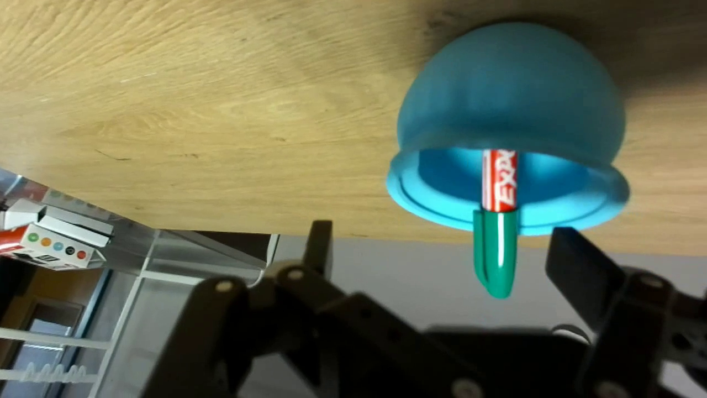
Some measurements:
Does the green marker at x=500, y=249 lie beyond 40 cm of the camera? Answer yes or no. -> No.
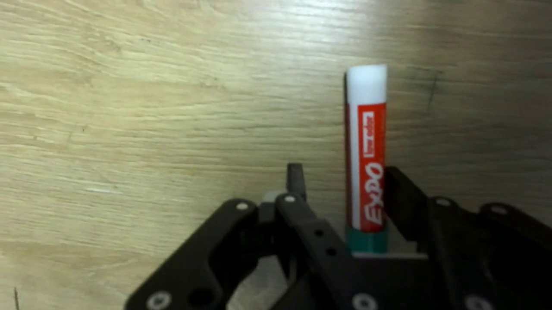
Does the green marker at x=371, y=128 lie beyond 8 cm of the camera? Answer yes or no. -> Yes.
